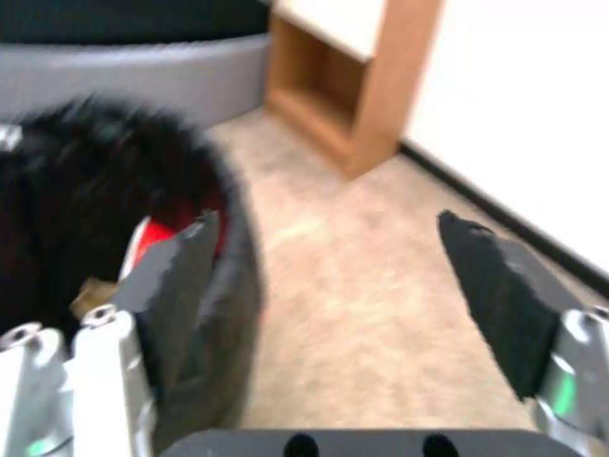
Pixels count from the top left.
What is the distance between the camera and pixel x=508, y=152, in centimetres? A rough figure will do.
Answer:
91
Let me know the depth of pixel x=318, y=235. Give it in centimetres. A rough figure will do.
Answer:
77
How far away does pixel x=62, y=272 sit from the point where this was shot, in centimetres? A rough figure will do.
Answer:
35
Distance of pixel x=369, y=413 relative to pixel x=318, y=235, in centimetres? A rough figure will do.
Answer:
34
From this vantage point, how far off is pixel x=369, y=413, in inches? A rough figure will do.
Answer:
20
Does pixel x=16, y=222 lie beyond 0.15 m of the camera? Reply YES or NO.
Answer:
YES
